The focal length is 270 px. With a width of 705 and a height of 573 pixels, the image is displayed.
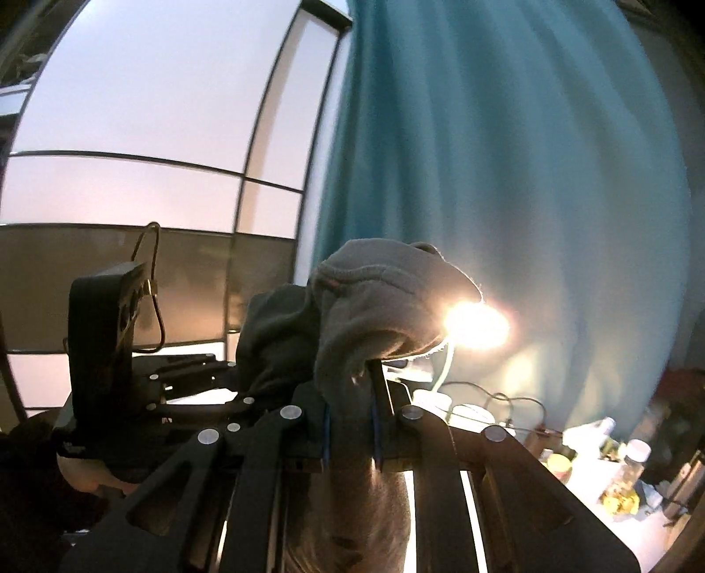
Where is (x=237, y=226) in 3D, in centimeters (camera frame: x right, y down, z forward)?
(-25.0, -13.6, 55.5)

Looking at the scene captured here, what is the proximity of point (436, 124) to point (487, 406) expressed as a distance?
655mm

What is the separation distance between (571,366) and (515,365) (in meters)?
0.124

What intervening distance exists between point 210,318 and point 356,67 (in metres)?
0.769

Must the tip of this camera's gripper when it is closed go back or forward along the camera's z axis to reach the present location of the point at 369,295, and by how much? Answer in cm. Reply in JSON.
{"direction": "back", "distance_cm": 3.1}

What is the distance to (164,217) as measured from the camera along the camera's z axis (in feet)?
1.385

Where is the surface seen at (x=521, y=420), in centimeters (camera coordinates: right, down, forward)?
(36.2, 28.1, 44.2)

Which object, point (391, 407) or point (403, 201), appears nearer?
point (391, 407)

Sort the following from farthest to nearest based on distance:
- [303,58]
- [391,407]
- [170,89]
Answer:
[303,58], [170,89], [391,407]

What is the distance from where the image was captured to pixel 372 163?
0.654 meters

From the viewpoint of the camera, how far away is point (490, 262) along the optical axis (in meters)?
0.485

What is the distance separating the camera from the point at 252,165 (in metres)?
0.536

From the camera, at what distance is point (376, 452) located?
0.066 m

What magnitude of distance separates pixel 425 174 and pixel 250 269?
0.460 meters

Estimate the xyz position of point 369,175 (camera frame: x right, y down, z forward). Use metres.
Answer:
(0.050, -0.291, 0.662)

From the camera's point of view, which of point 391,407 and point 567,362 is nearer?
point 391,407

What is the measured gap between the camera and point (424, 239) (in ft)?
1.914

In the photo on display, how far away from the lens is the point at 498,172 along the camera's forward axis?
1.479 feet

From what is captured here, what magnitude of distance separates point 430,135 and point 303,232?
0.398 meters

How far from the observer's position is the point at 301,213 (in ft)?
2.242

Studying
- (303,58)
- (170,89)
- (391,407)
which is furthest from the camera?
(303,58)

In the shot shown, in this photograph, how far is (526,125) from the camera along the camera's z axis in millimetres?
386

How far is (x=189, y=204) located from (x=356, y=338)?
0.518m

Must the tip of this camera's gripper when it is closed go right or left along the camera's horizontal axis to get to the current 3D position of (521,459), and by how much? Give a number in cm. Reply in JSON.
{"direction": "right", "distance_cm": 4.3}

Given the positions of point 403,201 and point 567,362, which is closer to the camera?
point 567,362

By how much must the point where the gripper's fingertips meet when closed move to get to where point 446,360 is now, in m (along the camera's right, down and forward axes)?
(0.209, 0.123, 0.428)

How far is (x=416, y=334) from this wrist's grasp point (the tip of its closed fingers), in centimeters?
4.8
